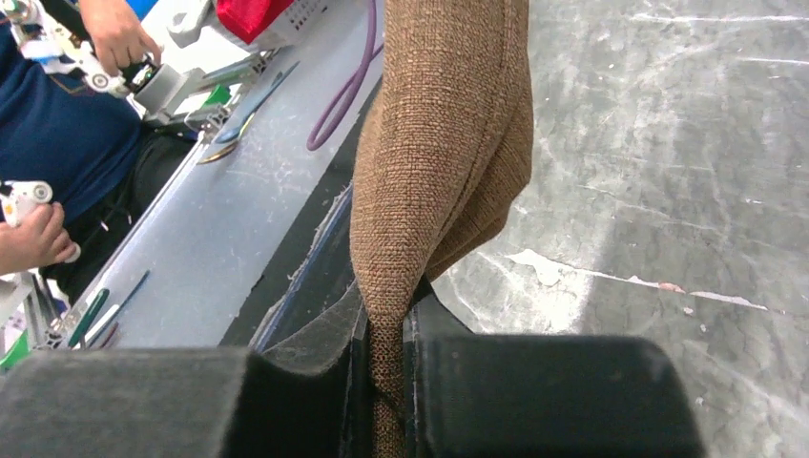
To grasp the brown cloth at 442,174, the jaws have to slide right.
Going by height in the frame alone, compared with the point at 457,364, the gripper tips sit higher.
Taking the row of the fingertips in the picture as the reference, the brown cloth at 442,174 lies above it.
